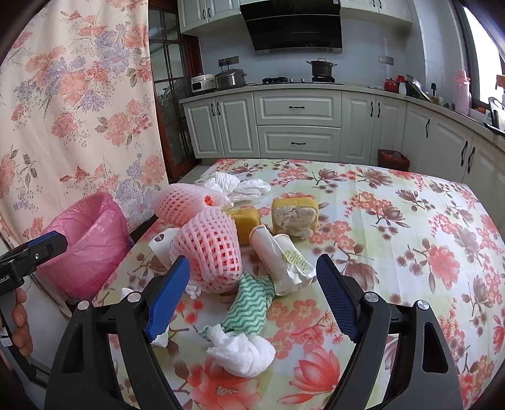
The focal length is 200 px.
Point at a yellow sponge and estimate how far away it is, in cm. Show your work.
Position in the image: (293, 215)
Edge pixels: (272, 217), (317, 217)
Size in pixels = 317 − 272 = 45 px
Real size ≈ 6.1 cm
Distance from the camera = focal length × real size ÷ size in pixels = 200 × 6.1 ÷ 45 = 27.1 cm
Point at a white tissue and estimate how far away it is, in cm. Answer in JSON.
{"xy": [244, 356], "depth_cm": 12.0}
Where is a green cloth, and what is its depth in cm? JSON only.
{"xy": [246, 316], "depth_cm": 16.3}
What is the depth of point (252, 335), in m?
0.153
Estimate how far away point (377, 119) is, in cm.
121.9
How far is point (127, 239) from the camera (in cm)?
33.8
